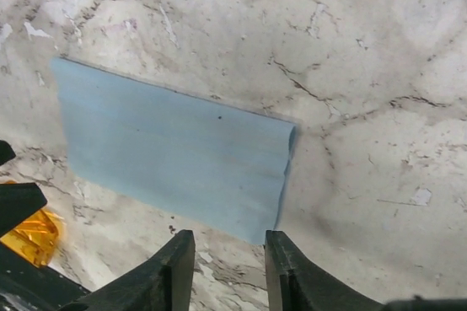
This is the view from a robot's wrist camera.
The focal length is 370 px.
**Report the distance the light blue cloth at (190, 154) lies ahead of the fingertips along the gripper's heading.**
2.0 in

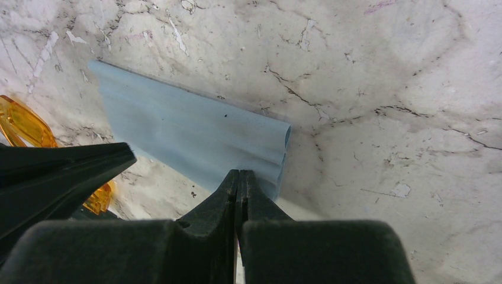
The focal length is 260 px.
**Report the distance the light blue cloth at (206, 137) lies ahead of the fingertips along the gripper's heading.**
0.7 in

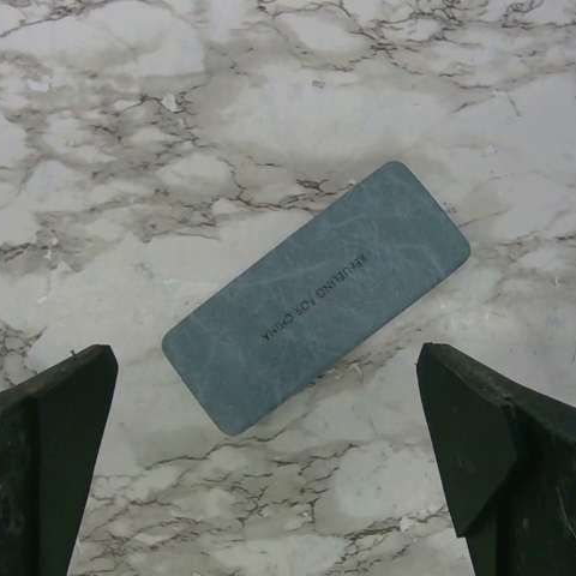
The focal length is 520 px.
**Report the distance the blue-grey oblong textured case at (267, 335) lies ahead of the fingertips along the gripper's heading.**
2.9 in

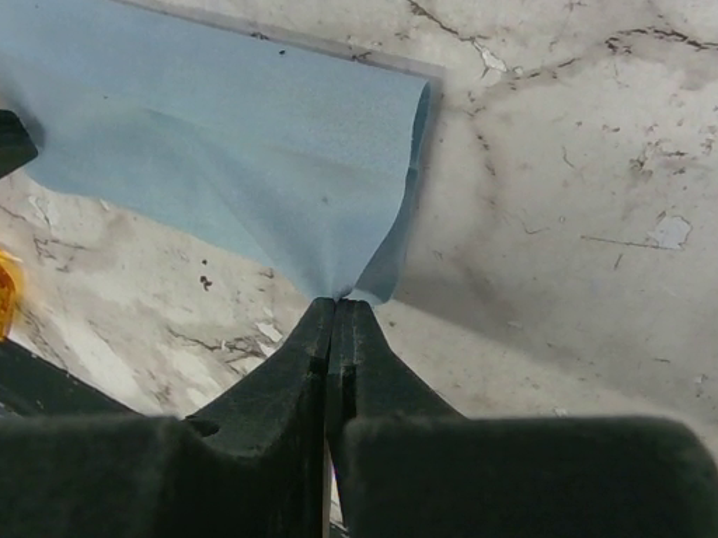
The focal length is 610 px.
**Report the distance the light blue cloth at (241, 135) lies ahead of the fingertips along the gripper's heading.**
1.3 in

